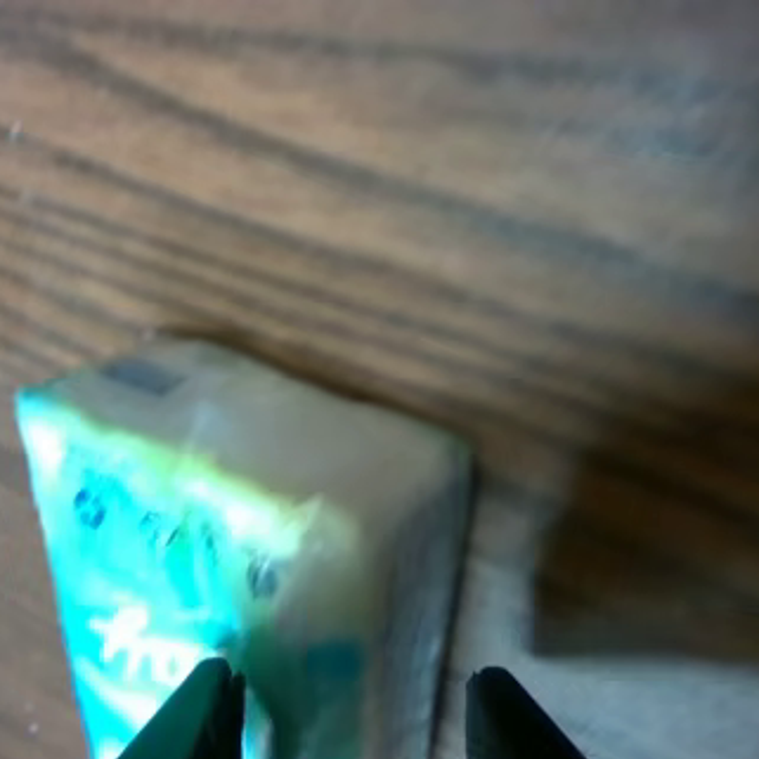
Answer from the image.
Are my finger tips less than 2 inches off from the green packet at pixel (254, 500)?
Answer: Yes
